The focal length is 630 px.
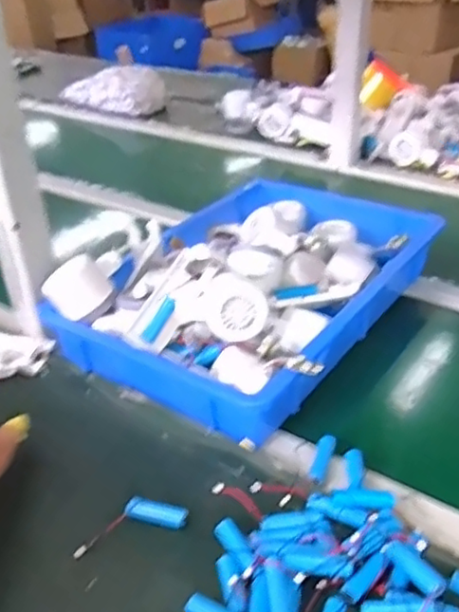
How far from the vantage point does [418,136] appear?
1.138 m

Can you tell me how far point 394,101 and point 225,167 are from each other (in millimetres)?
433

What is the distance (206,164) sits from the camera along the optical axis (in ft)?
4.916

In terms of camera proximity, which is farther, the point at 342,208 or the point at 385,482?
the point at 342,208

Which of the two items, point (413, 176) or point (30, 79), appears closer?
point (413, 176)

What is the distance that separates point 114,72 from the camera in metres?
1.450

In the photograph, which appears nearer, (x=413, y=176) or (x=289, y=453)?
(x=289, y=453)

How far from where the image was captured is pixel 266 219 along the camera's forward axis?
0.740 m

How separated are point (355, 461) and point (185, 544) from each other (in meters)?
0.165

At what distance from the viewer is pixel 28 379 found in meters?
0.673

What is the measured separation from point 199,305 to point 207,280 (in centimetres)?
2.6

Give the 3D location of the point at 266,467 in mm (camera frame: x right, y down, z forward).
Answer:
(33, 144, 549)

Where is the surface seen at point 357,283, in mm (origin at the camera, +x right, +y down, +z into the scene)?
(141, -24, 696)

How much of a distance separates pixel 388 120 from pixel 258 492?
0.873 m

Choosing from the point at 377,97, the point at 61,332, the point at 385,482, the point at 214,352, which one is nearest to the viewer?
the point at 385,482

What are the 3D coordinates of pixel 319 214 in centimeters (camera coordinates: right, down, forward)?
(12.1, -12.1, 85.7)

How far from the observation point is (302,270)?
2.285ft

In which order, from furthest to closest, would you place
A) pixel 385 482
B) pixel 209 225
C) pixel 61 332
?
pixel 209 225 > pixel 61 332 > pixel 385 482

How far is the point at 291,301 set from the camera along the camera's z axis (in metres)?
0.649

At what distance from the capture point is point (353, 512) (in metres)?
0.488

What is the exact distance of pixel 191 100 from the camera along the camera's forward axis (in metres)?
1.503

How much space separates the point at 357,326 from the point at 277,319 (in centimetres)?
9.0

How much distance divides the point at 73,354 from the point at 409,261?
0.388 meters
